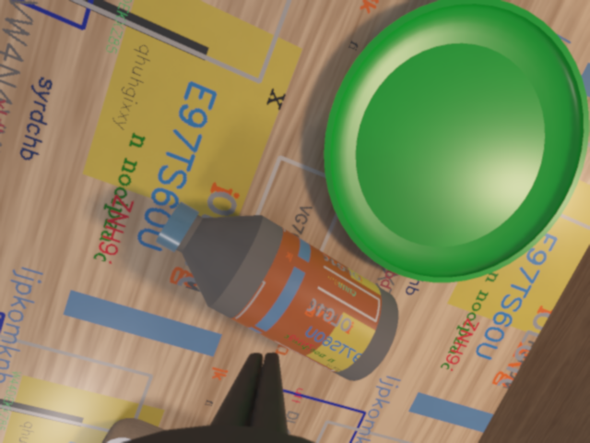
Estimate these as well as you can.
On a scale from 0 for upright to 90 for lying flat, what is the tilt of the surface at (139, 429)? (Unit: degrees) 0°
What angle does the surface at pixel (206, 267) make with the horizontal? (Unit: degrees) 37°
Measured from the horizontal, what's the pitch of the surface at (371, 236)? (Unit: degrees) 25°
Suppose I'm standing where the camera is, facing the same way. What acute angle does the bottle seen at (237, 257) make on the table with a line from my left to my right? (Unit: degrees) 33°
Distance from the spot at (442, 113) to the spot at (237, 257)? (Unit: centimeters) 18 centimetres
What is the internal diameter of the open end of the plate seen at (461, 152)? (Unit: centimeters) 19 centimetres
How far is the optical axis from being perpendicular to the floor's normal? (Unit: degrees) 75°
